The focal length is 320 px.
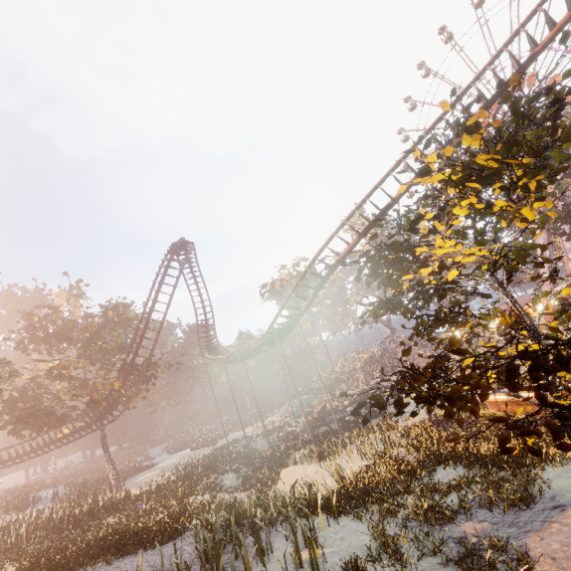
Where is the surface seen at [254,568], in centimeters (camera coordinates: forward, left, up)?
(848, 83, -743)

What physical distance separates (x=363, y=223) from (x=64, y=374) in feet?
221

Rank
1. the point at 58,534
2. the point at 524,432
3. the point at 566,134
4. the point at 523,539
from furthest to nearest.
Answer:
the point at 58,534
the point at 523,539
the point at 566,134
the point at 524,432

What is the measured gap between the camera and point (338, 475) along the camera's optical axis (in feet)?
49.4

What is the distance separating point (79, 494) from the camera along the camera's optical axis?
97.0ft

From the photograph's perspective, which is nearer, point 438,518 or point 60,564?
point 438,518

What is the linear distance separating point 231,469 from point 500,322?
23.6 metres

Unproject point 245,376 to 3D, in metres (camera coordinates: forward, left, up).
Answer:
(76.24, 9.67, -21.68)

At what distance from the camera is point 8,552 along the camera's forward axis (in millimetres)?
17198

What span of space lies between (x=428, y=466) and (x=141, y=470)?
132 feet

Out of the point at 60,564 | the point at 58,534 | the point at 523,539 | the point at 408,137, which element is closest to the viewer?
the point at 523,539

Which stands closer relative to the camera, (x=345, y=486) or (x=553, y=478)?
(x=553, y=478)

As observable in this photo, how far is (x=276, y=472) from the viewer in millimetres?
21717

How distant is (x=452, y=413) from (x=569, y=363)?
2438 millimetres

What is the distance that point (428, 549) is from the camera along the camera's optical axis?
730 centimetres

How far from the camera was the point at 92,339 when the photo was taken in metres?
33.3

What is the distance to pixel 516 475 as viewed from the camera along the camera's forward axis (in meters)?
9.24

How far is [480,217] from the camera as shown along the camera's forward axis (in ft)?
15.6

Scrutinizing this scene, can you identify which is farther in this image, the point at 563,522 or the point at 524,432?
the point at 563,522

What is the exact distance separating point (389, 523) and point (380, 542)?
1492mm

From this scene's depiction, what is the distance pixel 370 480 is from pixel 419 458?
2.56 m

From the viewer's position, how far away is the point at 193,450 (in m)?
43.1

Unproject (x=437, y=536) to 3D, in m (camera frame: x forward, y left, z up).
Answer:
(7.68, -3.59, -5.94)
